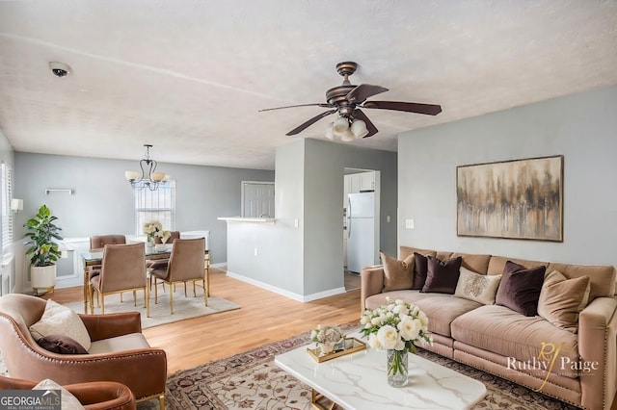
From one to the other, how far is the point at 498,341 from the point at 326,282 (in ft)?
9.70

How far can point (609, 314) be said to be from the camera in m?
2.28

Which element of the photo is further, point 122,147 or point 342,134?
point 122,147

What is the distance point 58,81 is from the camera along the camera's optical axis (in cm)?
262

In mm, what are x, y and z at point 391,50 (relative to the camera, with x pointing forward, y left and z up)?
(2141, -527, 978)

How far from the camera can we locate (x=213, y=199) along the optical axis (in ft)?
26.2

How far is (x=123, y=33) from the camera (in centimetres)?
191

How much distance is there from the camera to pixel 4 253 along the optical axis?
4.30 metres

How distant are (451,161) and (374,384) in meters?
2.91

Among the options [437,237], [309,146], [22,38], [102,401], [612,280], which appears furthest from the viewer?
[309,146]

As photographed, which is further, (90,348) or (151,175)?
(151,175)

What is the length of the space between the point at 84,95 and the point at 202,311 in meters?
2.89

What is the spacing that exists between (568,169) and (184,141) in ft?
15.4

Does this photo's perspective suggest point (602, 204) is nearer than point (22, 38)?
No

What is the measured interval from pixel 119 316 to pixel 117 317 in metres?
0.02

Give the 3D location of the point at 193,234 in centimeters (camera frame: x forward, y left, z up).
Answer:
(762, 259, -66)

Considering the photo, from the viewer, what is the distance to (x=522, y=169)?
3.38 m

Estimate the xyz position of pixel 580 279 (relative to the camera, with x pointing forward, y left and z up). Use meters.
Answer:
(2.56, -2.06, -0.57)

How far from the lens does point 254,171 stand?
28.5 ft

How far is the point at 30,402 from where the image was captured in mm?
1264

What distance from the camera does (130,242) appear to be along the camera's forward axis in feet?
21.8

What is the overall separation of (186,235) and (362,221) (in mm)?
3886

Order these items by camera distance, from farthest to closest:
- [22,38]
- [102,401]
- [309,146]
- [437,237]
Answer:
[309,146] → [437,237] → [22,38] → [102,401]
